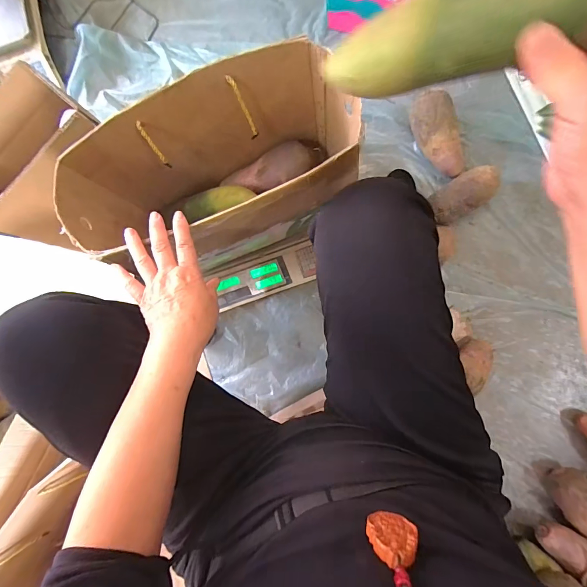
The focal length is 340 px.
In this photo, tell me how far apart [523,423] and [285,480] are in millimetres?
612

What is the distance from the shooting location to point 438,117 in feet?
2.17

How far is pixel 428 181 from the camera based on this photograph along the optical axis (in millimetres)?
741

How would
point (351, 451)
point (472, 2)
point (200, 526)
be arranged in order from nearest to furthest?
point (472, 2), point (351, 451), point (200, 526)

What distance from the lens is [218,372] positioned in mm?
754

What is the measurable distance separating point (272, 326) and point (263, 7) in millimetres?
760

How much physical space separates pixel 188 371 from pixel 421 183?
64.4 centimetres

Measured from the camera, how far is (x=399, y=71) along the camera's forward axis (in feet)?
0.83

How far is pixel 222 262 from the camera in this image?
2.122ft

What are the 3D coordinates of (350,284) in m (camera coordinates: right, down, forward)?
(0.057, -0.009, 0.339)

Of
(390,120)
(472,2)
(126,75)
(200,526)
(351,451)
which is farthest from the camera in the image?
(126,75)

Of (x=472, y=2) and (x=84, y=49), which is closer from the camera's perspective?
(x=472, y=2)

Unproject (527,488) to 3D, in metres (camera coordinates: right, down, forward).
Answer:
(0.463, 0.384, 0.674)

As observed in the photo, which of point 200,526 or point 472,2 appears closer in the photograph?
point 472,2

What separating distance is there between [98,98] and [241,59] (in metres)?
0.59

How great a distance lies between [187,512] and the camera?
1.182ft

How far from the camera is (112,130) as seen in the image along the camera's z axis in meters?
0.44

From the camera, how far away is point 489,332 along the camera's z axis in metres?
0.71

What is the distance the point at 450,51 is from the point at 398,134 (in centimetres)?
55.4

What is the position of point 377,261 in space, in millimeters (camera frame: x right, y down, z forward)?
(82, -32, 333)

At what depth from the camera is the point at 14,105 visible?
59.3 cm

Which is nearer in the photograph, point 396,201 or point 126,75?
point 396,201

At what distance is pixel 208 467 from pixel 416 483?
0.719 ft
